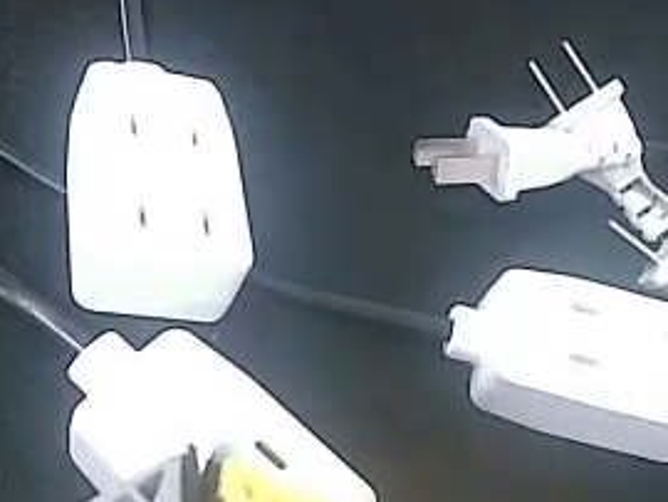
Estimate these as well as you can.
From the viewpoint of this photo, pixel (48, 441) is 0.195 meters away.
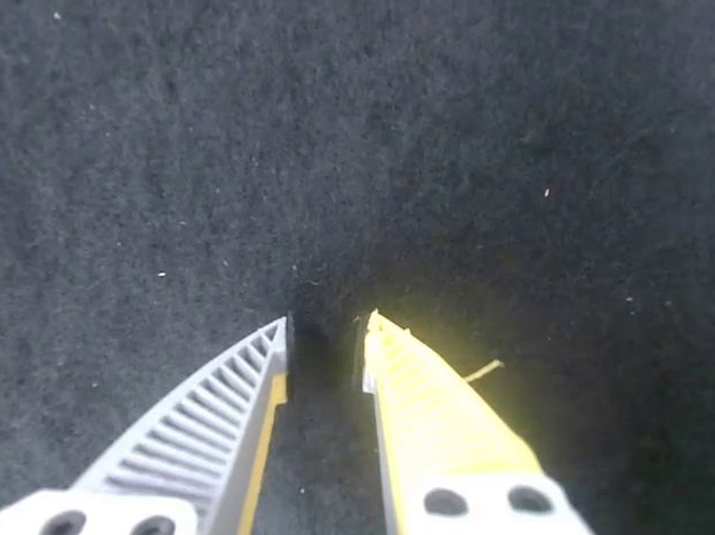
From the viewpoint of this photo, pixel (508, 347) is 0.123 meters away.
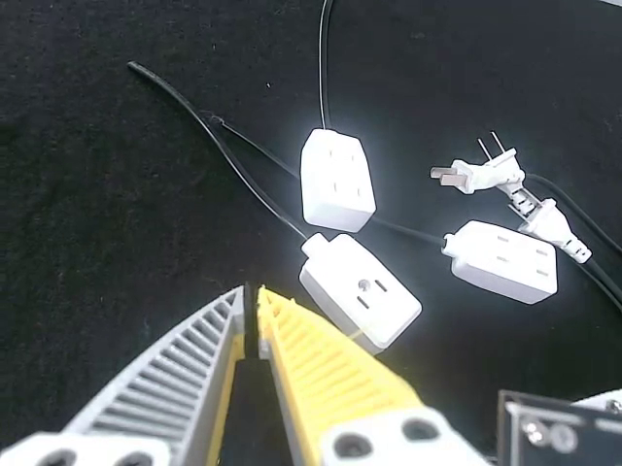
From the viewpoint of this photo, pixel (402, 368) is 0.194 meters away.
